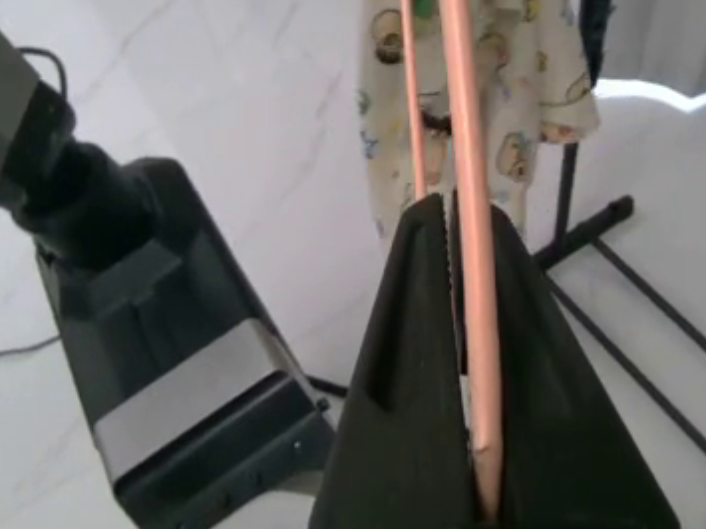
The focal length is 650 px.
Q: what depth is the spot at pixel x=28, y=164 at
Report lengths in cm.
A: 41.8 centimetres
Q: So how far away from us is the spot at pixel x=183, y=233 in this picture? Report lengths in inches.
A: 21.4 inches
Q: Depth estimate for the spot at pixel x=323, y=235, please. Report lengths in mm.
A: 1427 millimetres
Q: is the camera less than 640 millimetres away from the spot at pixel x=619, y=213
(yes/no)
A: no
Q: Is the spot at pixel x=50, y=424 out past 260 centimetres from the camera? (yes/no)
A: no
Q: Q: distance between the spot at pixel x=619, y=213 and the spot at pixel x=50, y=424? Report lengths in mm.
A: 1205 millimetres
